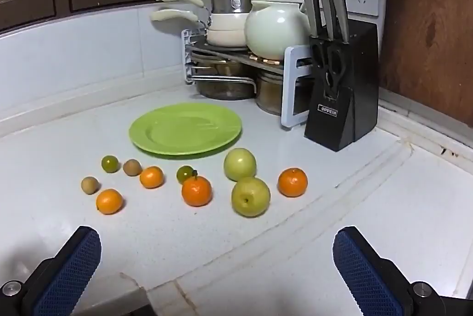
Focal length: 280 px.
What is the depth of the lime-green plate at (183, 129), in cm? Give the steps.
True size ≈ 21.9 cm
Opposite edges: (129, 135), (241, 122)
Apparent size = sqrt((241 - 129)^2 + (135 - 122)^2) = 113 px
Distance from the camera = focal length * true size / apparent size = 280 * 21.9 / 113 = 54.3 cm
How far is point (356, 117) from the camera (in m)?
0.479
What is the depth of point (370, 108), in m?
0.510
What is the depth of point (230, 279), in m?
0.274
